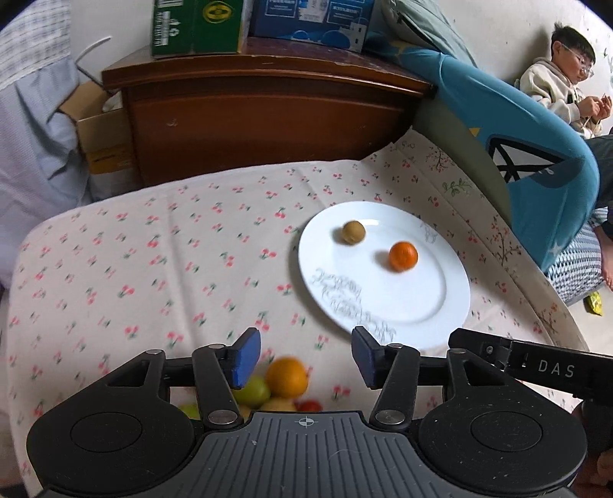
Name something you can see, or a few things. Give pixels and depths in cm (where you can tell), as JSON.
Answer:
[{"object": "orange", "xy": [286, 375], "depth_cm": 19.5}, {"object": "green fruit", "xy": [251, 391]}]

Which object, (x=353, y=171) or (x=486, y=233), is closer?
(x=486, y=233)

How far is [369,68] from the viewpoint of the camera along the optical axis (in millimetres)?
326

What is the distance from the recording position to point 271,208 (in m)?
0.343

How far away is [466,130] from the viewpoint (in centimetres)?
33.0

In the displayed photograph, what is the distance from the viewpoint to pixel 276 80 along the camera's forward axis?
32.4 cm

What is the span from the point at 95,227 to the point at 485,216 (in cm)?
49.2

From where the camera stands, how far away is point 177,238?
289 millimetres

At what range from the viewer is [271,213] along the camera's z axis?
1.108ft

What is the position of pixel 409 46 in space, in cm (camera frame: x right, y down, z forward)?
(19.7, -42.0, 40.6)

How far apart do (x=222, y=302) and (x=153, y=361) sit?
0.555 ft

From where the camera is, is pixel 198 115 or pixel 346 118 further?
pixel 346 118

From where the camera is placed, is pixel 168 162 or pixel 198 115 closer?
pixel 198 115

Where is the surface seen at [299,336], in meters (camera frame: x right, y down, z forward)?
(-0.007, 0.064, 0.248)

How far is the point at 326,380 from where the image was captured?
0.225m

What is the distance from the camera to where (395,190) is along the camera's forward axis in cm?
41.9

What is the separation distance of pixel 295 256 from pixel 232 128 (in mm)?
218

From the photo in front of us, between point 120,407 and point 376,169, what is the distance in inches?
18.04
